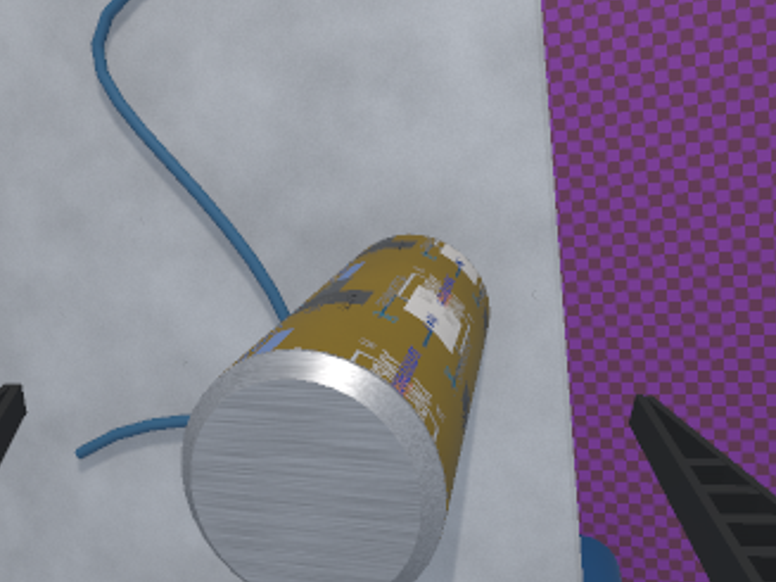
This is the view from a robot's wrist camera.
Q1. Compute the distance between the fingertips and the can at pixel (342, 431). In millimeters, please.
A1. 8 mm

Q2. Relative to my fingertips, how far to the side is point (100, 255)? In millimeters, please.
A2. 90 mm to the left

Q3. Calculate the gripper-frame translation, excluding approach, that aligns the gripper with point (39, 530). In millimeters, please.
A3. 125 mm to the left, then 182 mm down

